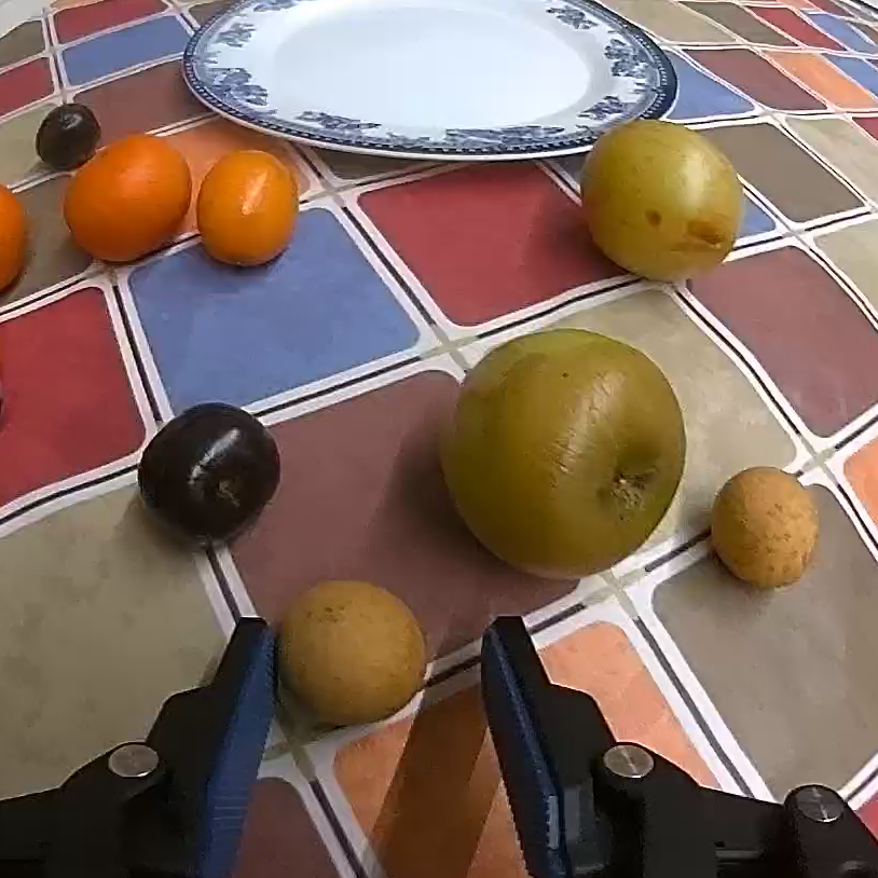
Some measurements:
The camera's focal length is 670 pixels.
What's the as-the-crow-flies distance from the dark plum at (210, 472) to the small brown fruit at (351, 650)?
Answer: About 45 mm
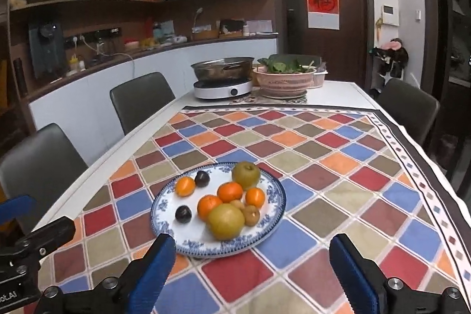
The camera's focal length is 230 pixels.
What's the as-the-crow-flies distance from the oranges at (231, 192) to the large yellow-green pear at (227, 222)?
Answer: About 69 mm
